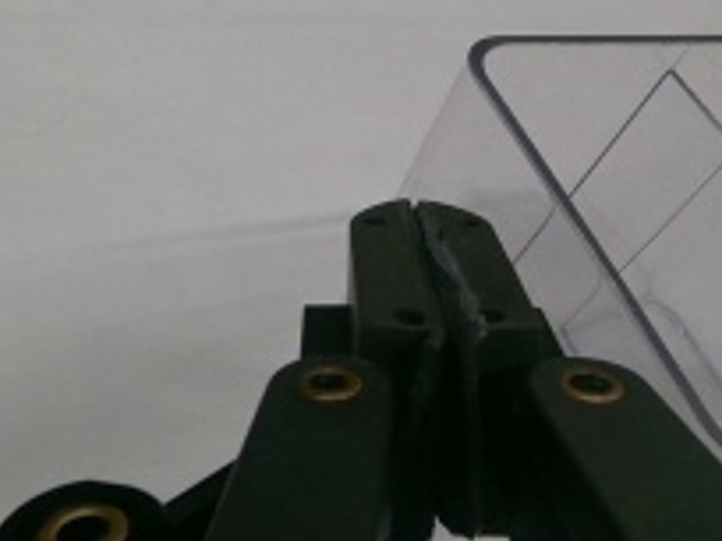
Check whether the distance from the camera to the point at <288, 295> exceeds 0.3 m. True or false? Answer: false
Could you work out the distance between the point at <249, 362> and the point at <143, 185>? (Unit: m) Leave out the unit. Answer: 0.057
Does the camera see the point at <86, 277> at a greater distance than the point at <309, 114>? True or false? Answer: false
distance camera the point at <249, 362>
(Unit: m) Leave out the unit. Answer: 0.178
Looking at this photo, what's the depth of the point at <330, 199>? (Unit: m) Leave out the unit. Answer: 0.216
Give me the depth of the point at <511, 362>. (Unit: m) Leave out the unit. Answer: 0.083
